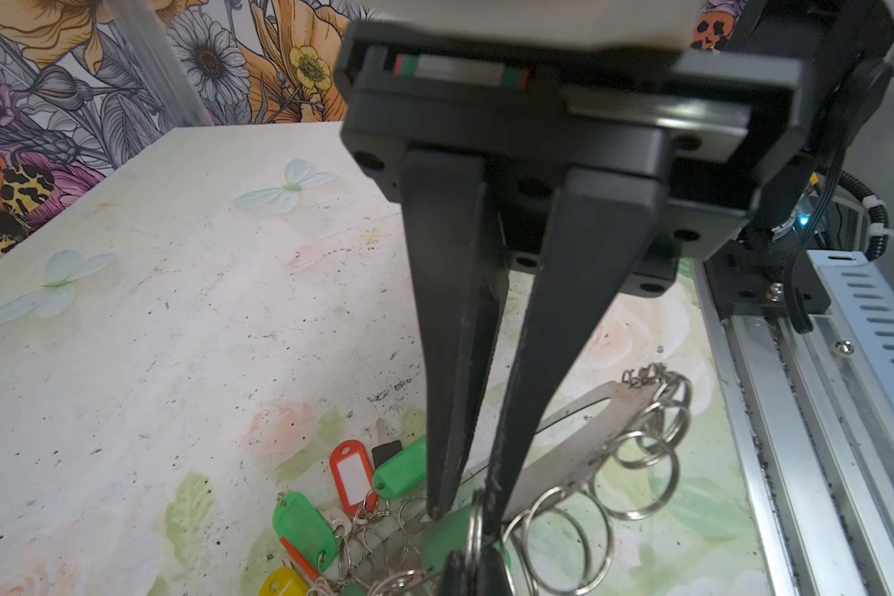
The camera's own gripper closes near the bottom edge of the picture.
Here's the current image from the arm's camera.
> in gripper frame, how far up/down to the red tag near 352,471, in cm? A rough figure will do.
down by 8
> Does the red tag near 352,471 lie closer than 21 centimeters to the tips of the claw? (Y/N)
Y
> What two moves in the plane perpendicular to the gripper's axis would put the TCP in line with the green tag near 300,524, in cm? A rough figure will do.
left by 9; down by 10
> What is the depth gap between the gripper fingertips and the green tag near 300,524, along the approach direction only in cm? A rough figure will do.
10
